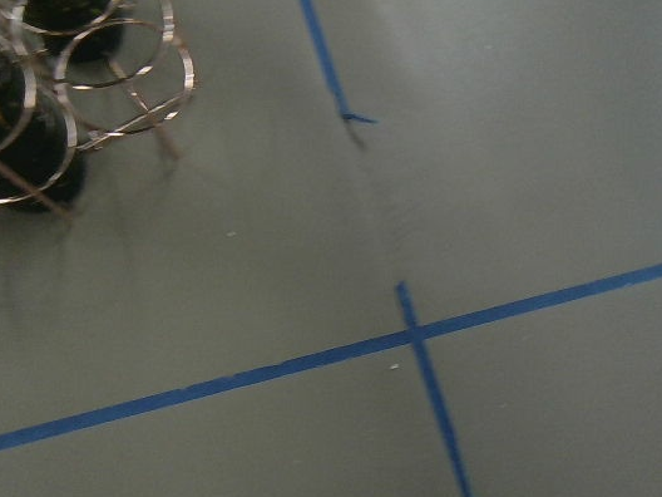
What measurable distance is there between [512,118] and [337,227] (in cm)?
16.5

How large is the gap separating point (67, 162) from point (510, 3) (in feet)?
1.205

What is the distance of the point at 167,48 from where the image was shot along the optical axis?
457 mm

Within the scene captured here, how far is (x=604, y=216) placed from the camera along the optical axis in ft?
1.452

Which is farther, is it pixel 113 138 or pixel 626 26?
pixel 626 26

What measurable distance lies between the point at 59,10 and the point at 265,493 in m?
0.353

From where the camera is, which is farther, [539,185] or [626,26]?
[626,26]

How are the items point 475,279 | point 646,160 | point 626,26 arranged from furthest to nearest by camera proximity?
point 626,26, point 646,160, point 475,279

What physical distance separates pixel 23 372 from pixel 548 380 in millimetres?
361

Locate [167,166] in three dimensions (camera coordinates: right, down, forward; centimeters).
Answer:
(-12.0, -6.0, 43.2)

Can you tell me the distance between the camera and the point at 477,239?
432 mm

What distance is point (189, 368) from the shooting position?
0.397m

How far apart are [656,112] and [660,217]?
0.089 m

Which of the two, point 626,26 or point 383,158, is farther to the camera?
point 626,26

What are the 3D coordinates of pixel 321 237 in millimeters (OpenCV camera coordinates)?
(-7, -8, 425)

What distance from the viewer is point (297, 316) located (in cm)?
40.9

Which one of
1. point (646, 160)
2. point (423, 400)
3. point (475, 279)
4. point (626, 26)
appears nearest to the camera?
point (423, 400)

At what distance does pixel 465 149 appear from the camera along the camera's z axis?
0.450 m

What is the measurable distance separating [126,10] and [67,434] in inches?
12.51

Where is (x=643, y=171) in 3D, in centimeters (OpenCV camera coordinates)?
(24.4, -6.0, 45.4)

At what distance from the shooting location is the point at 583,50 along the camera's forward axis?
47.8 centimetres

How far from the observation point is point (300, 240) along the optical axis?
1.390 ft

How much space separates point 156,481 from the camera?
378 mm
